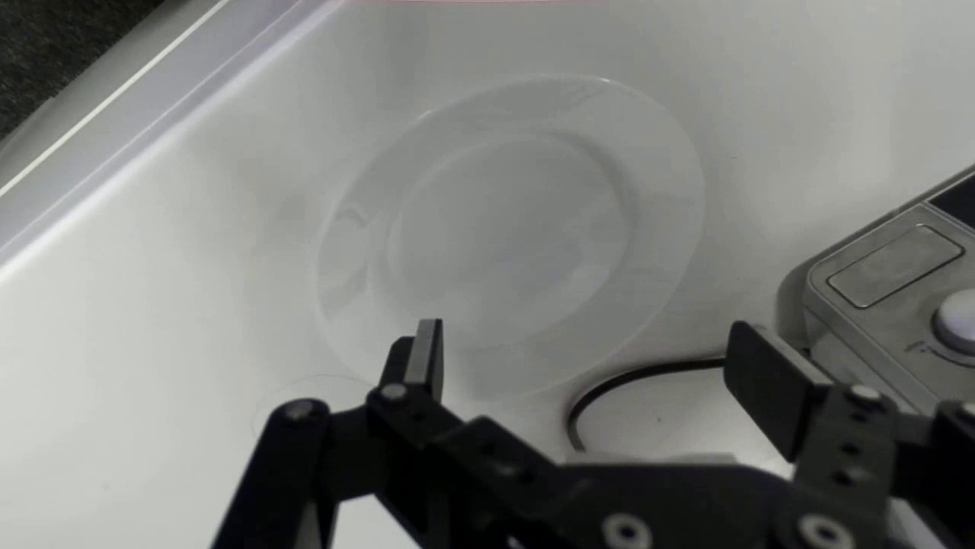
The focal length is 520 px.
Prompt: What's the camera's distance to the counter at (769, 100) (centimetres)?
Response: 24.2 centimetres

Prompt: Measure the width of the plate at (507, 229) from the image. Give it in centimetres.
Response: 19.9 centimetres

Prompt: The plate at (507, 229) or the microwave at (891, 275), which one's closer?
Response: the plate

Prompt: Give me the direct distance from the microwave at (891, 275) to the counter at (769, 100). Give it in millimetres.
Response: 131 millimetres

